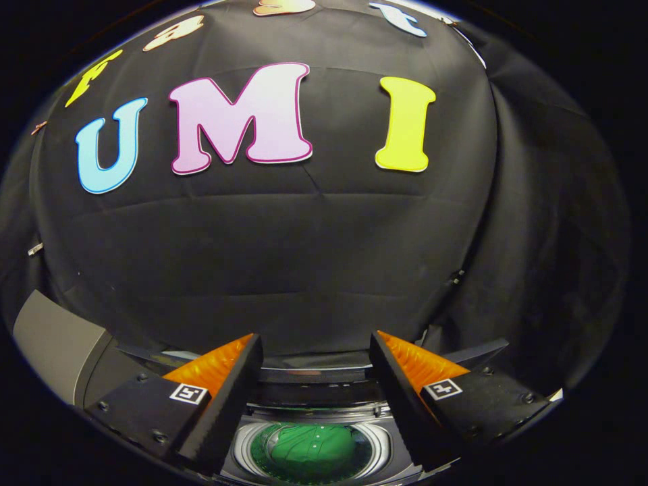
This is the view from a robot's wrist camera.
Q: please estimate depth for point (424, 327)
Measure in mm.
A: 840 mm
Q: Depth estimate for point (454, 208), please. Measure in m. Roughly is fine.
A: 0.61 m
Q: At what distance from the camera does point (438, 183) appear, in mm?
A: 563 mm
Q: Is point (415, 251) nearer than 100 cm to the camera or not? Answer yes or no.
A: yes
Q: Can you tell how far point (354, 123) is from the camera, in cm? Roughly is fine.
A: 46 cm
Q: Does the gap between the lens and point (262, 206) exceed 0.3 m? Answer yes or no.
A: yes
